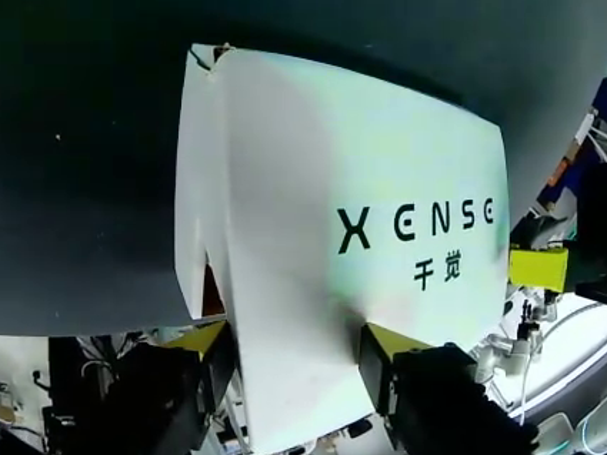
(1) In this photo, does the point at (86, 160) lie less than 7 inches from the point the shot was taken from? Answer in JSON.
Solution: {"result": true}
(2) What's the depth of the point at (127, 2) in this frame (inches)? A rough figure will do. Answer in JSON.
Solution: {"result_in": 3}
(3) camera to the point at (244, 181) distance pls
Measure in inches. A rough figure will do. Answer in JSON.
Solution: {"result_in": 4}
